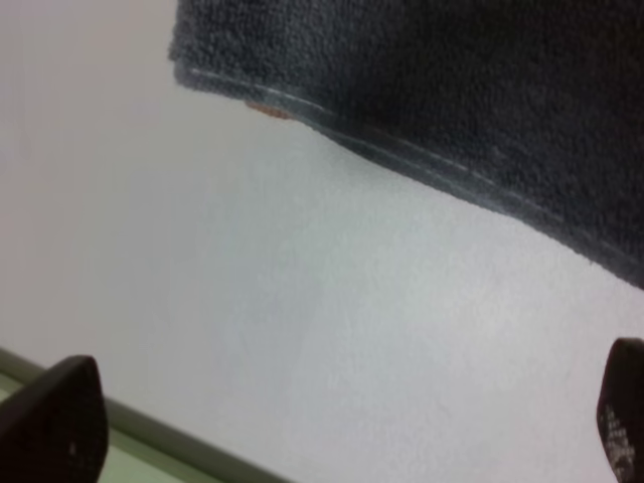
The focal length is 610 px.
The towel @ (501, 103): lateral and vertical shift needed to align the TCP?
3 centimeters to the right and 5 centimeters up
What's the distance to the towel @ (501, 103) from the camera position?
12 centimeters
